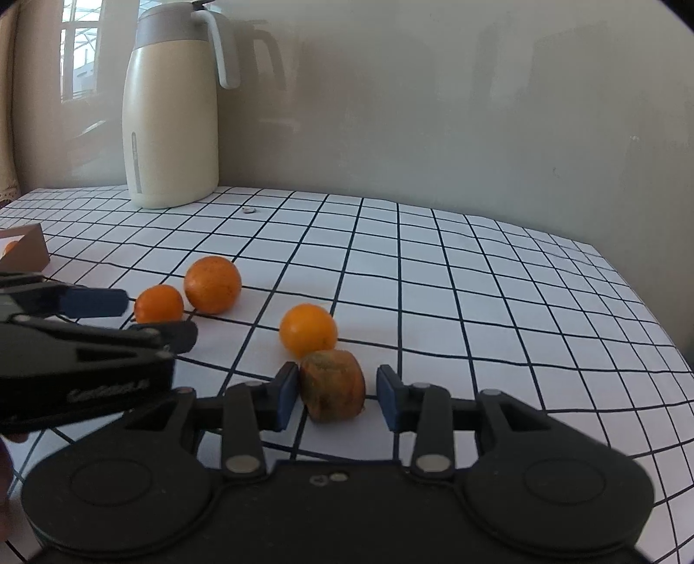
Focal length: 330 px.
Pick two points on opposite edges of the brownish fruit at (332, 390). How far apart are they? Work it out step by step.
Real size ≈ 3.1 cm
Opposite edges: (328, 350), (336, 420)
Size in the image = √((336 − 328)² + (420 − 350)²) = 70 px
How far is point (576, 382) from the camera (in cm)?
18.0
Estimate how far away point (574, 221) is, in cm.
39.9
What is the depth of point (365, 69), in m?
0.342
